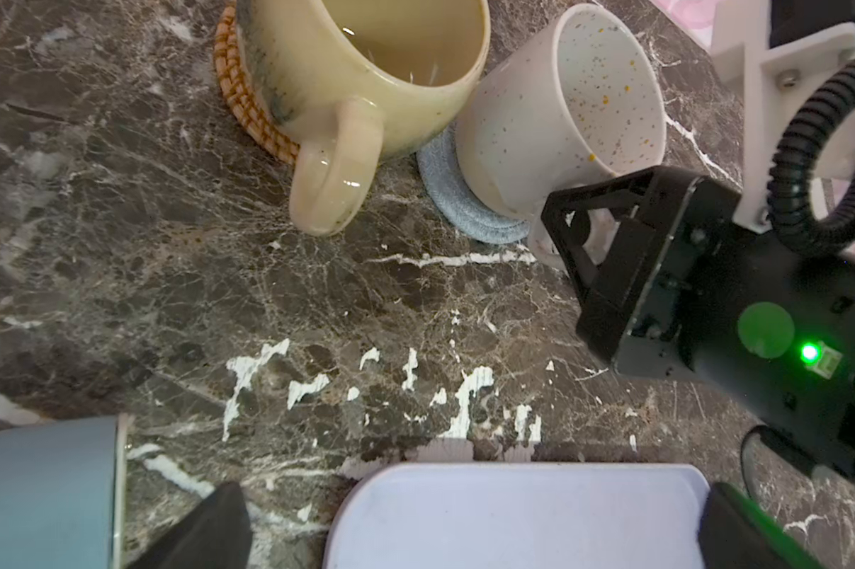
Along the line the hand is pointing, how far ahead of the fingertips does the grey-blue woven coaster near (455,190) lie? The grey-blue woven coaster near (455,190): 211 mm.
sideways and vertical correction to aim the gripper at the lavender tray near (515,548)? Correction is 28 mm right and 182 mm down.
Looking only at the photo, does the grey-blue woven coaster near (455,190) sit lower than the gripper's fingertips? No.
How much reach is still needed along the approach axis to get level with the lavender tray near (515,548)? Close to 106 mm.
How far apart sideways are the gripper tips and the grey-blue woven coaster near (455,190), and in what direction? 6 mm left or so.
